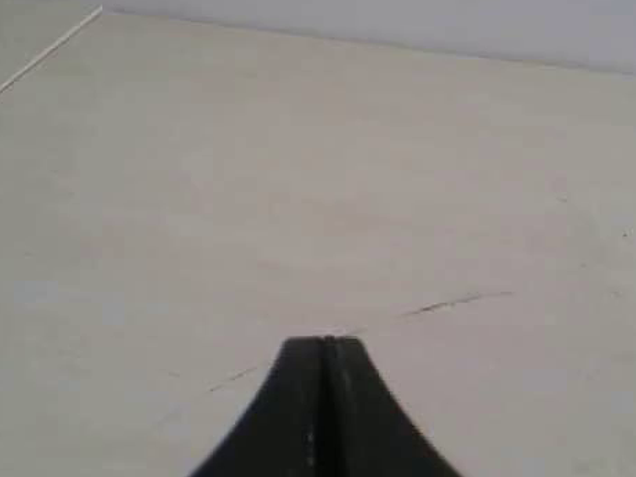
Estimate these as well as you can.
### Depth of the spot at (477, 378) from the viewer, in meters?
Estimated at 0.339 meters.

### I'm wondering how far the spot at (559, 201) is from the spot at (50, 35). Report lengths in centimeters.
Straight line: 48.1 centimeters.

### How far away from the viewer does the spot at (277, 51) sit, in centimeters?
About 63.2 centimeters from the camera.

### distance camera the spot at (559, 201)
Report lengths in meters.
Roughly 0.459 meters from the viewpoint.

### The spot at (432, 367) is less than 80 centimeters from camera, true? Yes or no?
yes

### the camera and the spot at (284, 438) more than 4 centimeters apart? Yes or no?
yes

